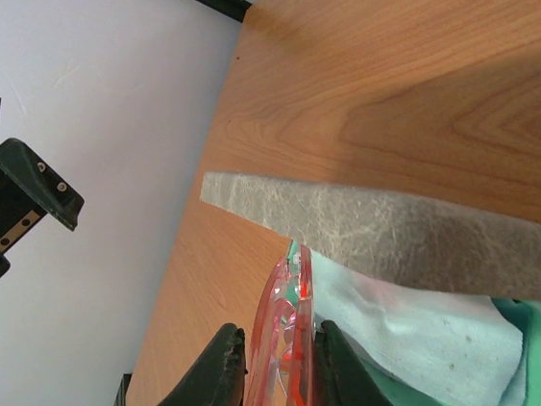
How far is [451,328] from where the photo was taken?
0.437 ft

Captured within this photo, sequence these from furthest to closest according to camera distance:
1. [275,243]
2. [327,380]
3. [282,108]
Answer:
[282,108], [275,243], [327,380]

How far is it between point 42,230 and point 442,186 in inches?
26.35

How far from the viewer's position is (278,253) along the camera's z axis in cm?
28.6

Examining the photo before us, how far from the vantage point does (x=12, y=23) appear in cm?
57.4

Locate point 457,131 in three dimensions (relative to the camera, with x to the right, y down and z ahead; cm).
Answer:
(8.2, -3.1, 16.4)

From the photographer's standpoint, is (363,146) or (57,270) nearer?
(363,146)

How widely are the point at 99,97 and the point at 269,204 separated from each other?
0.620 meters

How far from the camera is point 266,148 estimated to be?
0.369m

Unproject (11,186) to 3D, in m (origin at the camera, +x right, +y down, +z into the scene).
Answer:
(-0.189, -0.012, 0.272)

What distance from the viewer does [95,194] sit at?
66.0cm

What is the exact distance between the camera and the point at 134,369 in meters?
0.669

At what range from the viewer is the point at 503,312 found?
120 millimetres

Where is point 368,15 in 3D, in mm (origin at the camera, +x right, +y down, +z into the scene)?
(68, -129, 260)

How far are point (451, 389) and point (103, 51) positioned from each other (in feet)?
2.234

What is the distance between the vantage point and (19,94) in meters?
0.594

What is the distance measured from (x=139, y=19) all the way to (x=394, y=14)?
53.8cm

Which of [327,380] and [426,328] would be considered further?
[426,328]

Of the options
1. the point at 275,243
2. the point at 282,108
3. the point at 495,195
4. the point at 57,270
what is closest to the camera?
the point at 495,195

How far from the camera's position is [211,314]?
0.383m

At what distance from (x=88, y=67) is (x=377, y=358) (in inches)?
25.41

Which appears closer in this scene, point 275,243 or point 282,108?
point 275,243

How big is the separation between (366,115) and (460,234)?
0.567 ft
